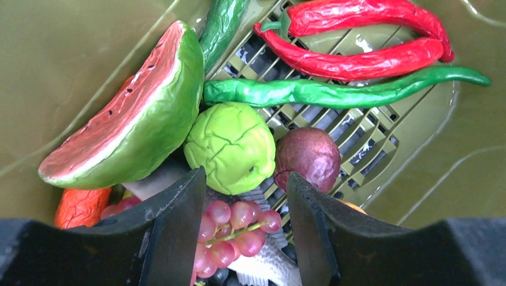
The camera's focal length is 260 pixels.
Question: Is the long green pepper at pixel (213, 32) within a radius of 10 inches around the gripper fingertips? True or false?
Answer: True

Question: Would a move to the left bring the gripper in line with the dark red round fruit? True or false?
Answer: False

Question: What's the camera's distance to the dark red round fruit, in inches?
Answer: Roughly 7.6 inches from the viewpoint.

